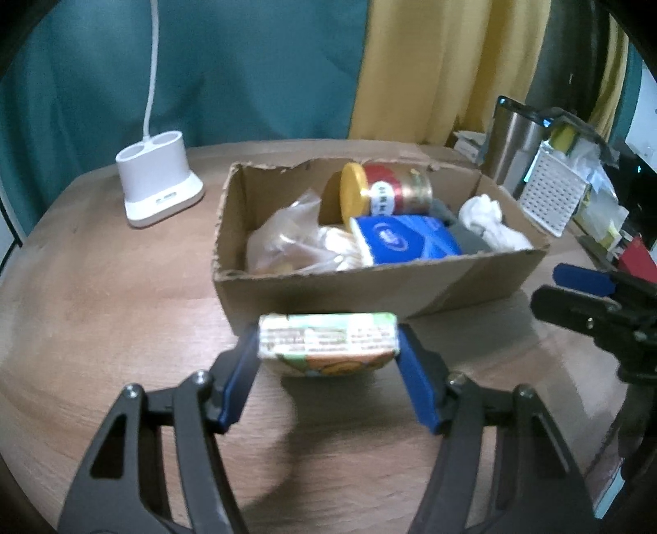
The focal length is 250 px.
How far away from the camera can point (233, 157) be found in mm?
354

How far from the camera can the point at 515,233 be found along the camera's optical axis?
0.583 ft

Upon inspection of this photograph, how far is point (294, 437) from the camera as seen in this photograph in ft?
0.387

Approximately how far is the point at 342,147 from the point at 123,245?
0.370 m

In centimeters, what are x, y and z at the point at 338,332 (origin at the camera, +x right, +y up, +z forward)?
(0.5, -2.9, 10.8)

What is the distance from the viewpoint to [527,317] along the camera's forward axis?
0.601ft

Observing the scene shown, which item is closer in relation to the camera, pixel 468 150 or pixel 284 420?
pixel 284 420

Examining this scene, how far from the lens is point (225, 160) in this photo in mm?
346

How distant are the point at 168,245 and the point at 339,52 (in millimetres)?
388

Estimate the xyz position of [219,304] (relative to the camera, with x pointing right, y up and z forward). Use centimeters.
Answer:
(-8.0, -2.9, 17.4)

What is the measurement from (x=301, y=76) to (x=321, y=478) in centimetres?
49.0

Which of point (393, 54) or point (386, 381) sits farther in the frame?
point (393, 54)

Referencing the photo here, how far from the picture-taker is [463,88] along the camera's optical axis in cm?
39.9

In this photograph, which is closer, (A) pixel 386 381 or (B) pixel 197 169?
(A) pixel 386 381

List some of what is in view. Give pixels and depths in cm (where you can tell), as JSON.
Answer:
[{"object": "small flat carton", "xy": [329, 343], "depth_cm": 10.5}, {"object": "red-and-gold tin", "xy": [382, 193], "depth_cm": 17.2}, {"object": "clear plastic bag", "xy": [288, 242]}, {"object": "cardboard box", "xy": [370, 288], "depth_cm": 13.0}, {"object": "blue packet", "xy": [407, 245], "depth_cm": 15.6}]

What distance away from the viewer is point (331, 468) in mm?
106

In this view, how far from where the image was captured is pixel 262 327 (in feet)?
0.349

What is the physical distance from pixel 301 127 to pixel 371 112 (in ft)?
0.443
